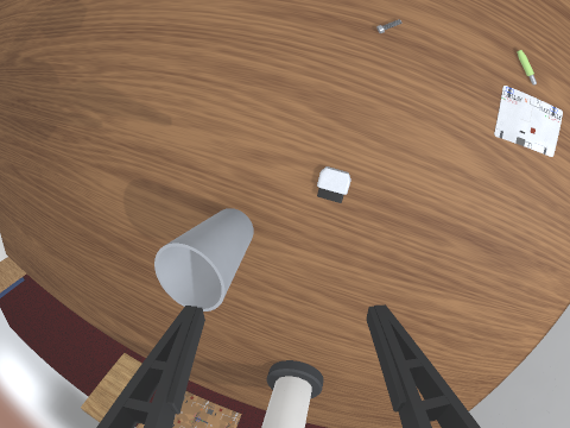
How far does the camera sit from the bolt seen at (388,25)? (Unit: cm) Format: JSON
=> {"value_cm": 20.8}
How far does the camera sit from the spot at (46,263)? (Unit: cm) Format: JSON
=> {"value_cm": 49.2}
How far does the camera sit from the card seen at (527,121)? (Unit: cm) Format: JSON
=> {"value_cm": 20.6}
How far does the camera sit from the spot at (493,114)? (Unit: cm) Format: JSON
=> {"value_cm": 21.7}
